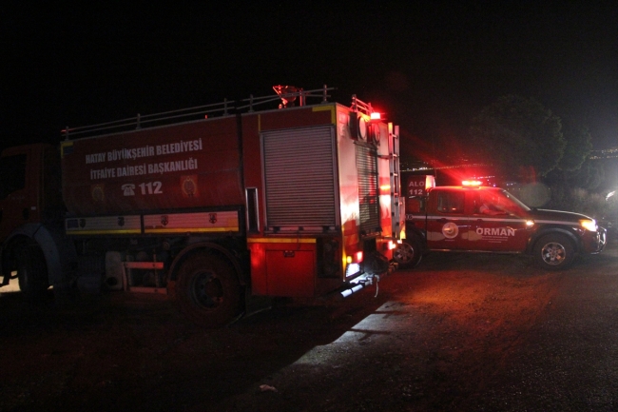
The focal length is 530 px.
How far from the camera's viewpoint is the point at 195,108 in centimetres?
810

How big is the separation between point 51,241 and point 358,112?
5.95 meters

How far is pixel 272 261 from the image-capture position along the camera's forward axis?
721cm

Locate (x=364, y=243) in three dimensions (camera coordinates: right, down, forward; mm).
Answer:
(812, 541, 7719)

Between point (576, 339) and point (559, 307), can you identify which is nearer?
point (576, 339)

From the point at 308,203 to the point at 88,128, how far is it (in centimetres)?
468

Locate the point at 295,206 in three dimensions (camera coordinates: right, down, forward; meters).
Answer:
(-0.19, 0.01, 7.19)

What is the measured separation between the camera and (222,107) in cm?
799

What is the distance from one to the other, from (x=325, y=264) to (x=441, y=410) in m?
2.86

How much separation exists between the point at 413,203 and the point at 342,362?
23.7ft

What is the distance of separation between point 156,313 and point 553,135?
18313mm

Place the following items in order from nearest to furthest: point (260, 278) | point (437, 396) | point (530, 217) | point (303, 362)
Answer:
point (437, 396)
point (303, 362)
point (260, 278)
point (530, 217)

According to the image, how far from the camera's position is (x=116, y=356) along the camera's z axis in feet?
21.0

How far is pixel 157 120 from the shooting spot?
26.9 feet

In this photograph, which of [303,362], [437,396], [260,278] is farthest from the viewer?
[260,278]

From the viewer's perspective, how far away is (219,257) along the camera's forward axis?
7.63 m

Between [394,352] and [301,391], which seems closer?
[301,391]

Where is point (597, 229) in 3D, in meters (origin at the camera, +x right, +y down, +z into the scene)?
(6.21, 0.51, 11.39)

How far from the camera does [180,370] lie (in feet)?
19.1

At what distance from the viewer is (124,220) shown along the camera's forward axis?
8.56 meters

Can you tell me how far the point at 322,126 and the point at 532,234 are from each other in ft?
21.9

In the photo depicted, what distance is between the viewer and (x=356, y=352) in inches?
240
